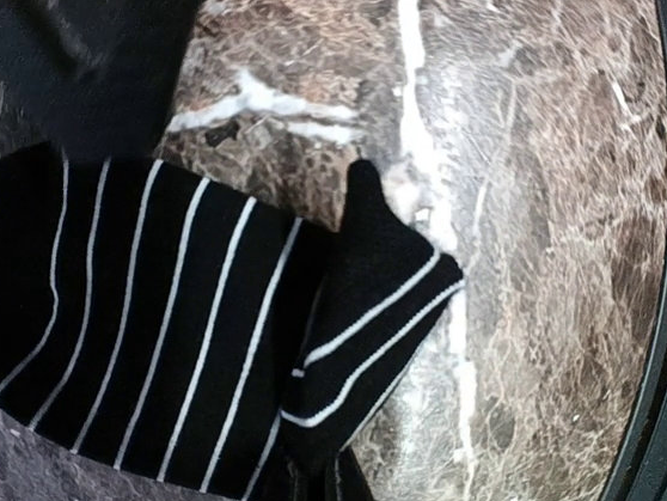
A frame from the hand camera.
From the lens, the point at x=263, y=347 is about 3.5 inches away.
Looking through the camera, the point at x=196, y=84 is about 3.5 inches away.
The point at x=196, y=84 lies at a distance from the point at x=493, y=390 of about 4.4 inches.
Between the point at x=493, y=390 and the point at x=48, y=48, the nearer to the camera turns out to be the point at x=48, y=48.
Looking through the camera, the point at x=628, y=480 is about 4.5 inches away.
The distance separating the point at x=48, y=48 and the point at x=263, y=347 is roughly 2.8 inches.
